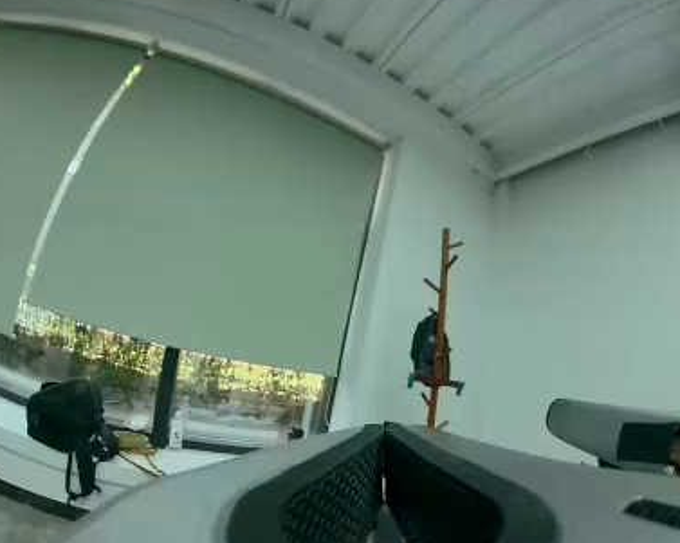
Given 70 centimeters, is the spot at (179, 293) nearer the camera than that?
No
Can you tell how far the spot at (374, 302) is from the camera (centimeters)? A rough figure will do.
Somewhere near 141 centimeters.
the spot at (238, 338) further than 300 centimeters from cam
No
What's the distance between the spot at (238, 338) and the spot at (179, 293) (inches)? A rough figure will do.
roughly 14 inches
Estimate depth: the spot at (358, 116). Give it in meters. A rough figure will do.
Roughly 1.63 meters.
